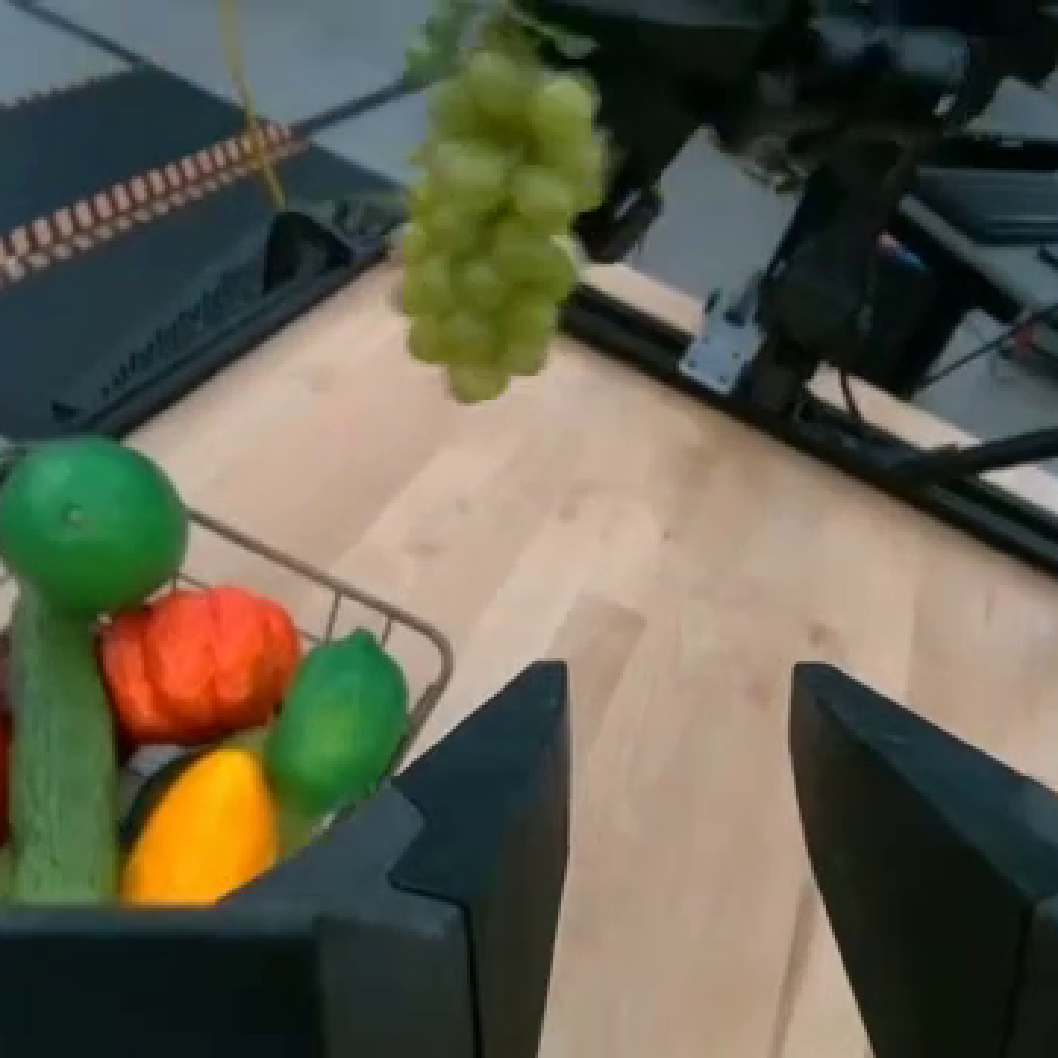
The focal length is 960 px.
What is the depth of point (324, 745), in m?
0.340
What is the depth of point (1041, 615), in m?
0.796
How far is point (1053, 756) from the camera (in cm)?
67.3
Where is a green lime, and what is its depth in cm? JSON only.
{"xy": [92, 512], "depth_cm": 33.9}
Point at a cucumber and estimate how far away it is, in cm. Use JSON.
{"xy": [66, 847], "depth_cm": 30.7}
